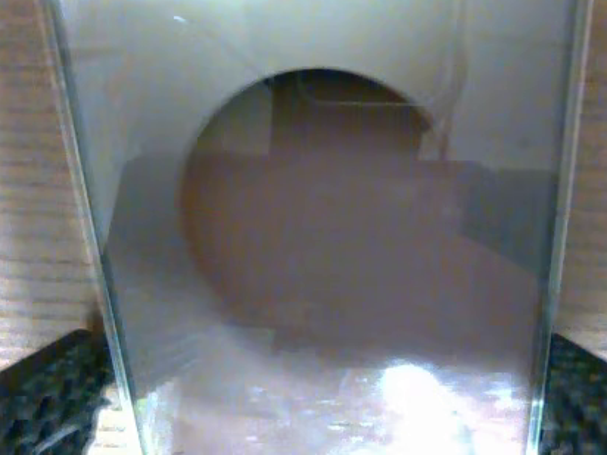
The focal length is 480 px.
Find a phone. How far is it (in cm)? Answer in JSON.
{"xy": [320, 78], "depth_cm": 7.5}
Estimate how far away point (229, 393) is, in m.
0.090
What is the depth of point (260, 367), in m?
0.089
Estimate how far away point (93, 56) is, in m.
0.075
